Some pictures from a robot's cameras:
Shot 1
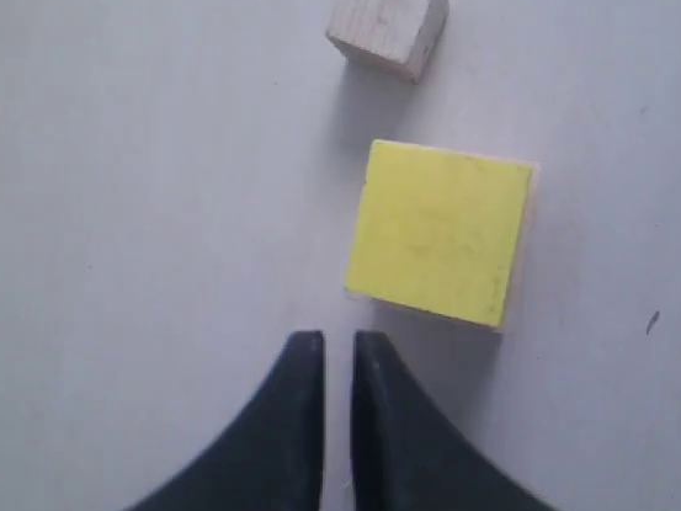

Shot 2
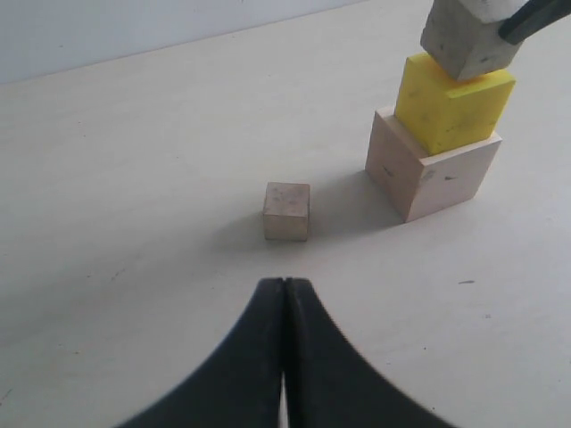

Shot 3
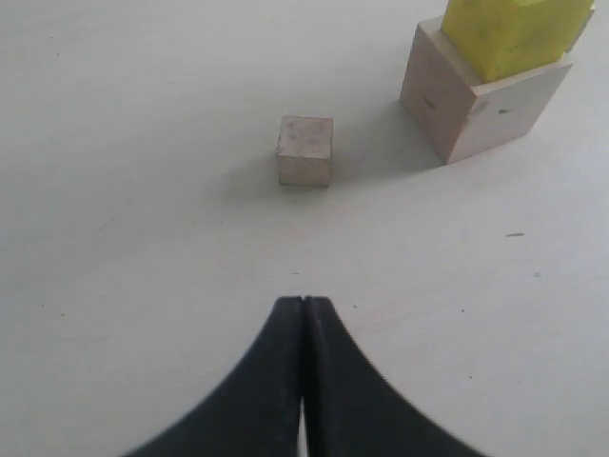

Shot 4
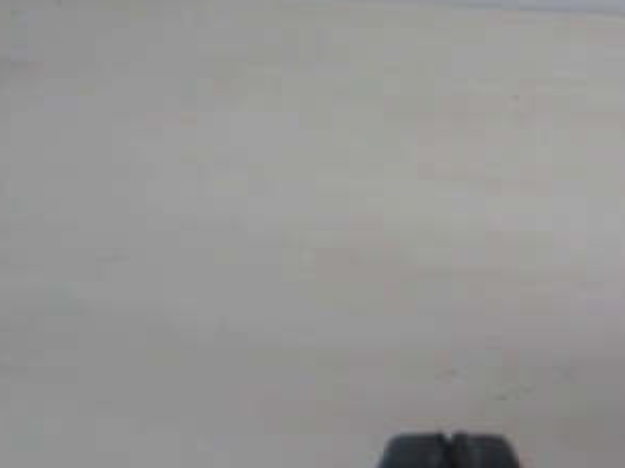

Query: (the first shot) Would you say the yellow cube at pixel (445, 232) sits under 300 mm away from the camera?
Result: Yes.
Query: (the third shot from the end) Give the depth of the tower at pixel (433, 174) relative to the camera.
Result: 377 mm.
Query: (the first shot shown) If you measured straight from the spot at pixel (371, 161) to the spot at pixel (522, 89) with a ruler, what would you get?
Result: 161 mm.
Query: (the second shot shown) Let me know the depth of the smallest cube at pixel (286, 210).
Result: 387 mm.
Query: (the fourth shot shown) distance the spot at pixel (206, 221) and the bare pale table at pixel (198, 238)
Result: 13 mm.
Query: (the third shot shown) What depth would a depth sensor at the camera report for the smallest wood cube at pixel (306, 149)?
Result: 343 mm.
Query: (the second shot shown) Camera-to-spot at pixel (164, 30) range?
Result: 622 mm.
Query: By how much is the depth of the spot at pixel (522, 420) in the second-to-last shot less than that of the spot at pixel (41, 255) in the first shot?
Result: 150 mm.
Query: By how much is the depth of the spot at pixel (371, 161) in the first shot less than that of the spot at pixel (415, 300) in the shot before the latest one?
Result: 94 mm.
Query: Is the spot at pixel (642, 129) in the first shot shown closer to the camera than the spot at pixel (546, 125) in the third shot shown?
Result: Yes.
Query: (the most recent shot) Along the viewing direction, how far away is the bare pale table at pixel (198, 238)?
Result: 467 mm.
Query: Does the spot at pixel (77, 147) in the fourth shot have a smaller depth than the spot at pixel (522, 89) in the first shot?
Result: No.
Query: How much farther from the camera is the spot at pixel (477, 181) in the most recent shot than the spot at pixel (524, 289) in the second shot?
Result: 119 mm.
